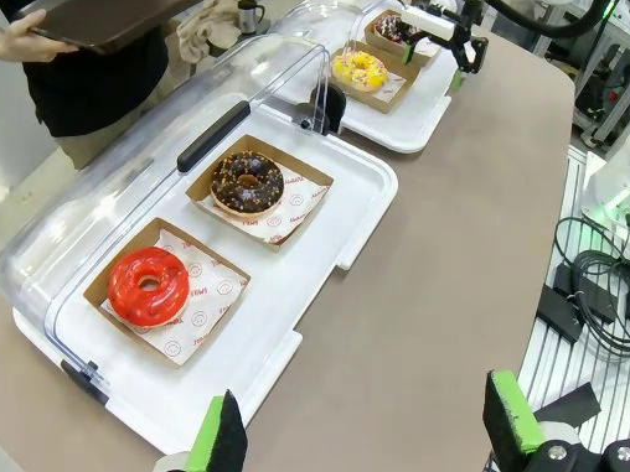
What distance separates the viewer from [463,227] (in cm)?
60.4

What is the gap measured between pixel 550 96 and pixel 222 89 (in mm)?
740

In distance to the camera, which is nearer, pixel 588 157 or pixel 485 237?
pixel 485 237

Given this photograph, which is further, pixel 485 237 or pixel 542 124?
pixel 542 124

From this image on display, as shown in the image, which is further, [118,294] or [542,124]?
[542,124]

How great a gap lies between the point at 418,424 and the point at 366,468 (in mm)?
77

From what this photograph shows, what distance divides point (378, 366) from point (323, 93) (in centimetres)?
35.5

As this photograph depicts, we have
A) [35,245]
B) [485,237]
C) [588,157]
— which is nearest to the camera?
[35,245]

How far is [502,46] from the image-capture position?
3.011 ft

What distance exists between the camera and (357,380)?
468mm

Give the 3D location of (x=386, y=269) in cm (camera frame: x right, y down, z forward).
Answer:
(8.8, 4.1, 55.0)

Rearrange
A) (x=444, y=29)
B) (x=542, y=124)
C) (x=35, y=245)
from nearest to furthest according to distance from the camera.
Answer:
(x=35, y=245) → (x=444, y=29) → (x=542, y=124)

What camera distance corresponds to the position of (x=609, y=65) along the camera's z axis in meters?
2.17

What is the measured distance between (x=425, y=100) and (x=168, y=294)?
21.03 inches

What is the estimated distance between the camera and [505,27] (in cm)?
220.4

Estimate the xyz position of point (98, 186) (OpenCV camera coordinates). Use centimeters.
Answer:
(-18.3, -4.4, 35.0)

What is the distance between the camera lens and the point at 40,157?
5.464ft

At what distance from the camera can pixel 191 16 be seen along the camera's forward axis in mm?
1580

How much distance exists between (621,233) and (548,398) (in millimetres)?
452

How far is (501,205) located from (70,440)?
0.65m

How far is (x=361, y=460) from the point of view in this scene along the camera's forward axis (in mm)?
421

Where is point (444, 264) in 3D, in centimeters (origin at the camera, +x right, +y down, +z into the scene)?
(16.8, 3.6, 56.6)

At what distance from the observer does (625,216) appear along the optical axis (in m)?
0.82
